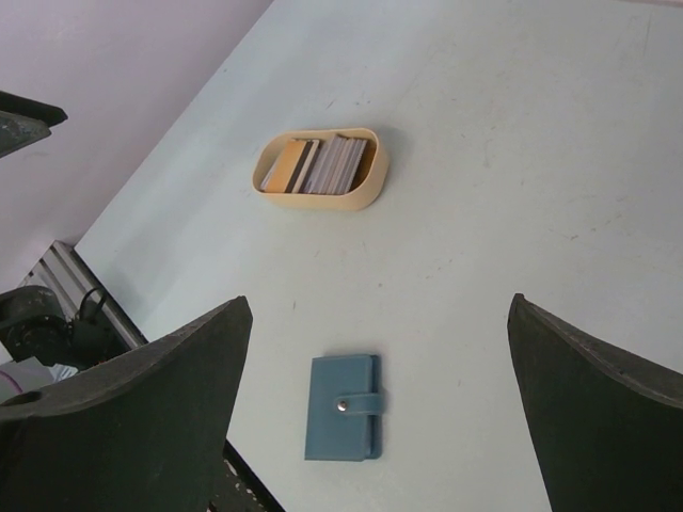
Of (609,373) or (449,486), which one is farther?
(449,486)

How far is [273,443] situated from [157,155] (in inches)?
23.07

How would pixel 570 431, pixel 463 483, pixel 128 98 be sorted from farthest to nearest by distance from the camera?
pixel 128 98 → pixel 463 483 → pixel 570 431

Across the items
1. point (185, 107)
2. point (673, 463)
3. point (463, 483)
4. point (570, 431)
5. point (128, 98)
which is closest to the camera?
point (673, 463)

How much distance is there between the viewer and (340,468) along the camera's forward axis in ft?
1.522

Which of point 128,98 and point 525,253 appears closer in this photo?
point 525,253

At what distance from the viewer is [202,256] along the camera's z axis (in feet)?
2.279

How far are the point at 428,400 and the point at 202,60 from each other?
0.796 metres

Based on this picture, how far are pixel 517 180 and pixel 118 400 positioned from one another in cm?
49.2

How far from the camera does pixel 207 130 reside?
0.825m

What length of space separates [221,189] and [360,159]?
263 millimetres

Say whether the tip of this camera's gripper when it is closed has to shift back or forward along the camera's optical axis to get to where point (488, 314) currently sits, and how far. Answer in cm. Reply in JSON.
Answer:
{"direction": "forward", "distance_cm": 30.4}

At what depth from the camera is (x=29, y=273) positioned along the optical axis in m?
0.900

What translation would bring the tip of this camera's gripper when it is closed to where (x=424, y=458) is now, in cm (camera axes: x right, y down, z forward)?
(6.6, 17.4, 27.9)

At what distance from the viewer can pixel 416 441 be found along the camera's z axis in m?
0.438

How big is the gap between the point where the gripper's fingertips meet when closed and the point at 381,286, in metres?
0.379

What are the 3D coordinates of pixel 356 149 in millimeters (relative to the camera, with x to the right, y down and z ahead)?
(21, -135, 585)

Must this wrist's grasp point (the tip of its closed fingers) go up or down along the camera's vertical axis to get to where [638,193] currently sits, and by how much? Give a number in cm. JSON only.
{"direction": "up", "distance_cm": 7.9}

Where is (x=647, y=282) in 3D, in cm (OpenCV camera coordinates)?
(27.9, 2.4, 39.4)

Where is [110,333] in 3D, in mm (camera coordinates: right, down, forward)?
(-337, 113, 703)

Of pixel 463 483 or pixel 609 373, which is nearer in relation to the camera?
pixel 609 373

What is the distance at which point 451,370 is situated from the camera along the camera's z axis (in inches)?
17.67

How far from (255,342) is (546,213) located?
374mm

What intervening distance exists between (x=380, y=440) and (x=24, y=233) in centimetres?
76.1

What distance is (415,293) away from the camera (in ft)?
1.649

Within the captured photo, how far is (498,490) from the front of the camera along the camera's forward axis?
1.267 feet

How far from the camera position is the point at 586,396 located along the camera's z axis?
0.089m
